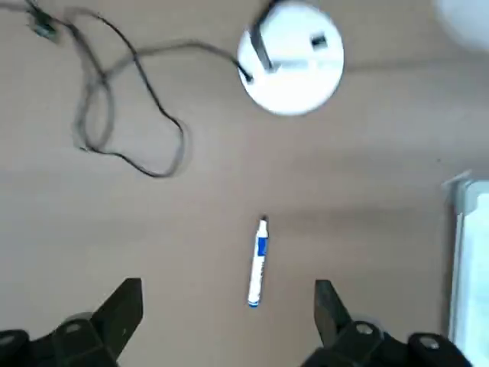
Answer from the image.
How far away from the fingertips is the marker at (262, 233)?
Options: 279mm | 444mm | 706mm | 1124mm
279mm

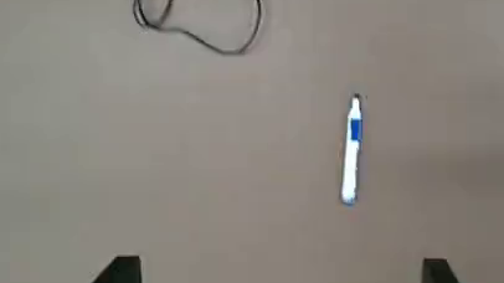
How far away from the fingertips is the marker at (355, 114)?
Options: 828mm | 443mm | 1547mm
443mm

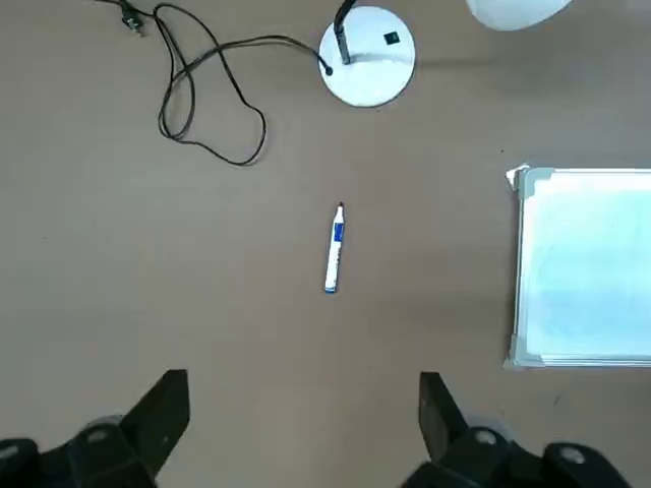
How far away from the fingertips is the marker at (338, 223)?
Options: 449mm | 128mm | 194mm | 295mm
449mm

